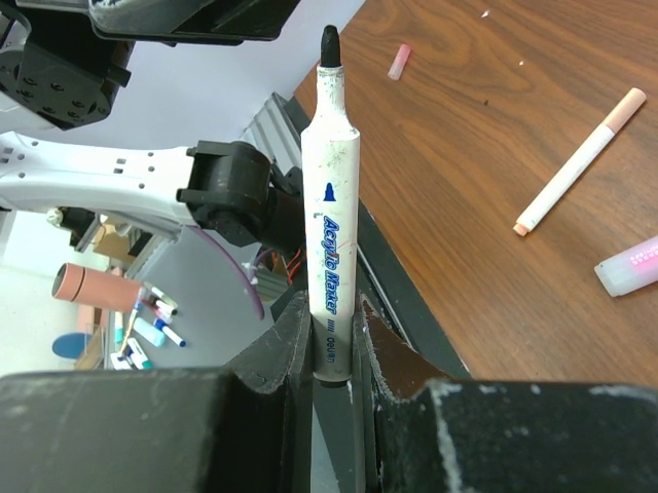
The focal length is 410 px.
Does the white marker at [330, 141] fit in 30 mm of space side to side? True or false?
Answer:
true
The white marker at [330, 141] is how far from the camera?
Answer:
86 mm
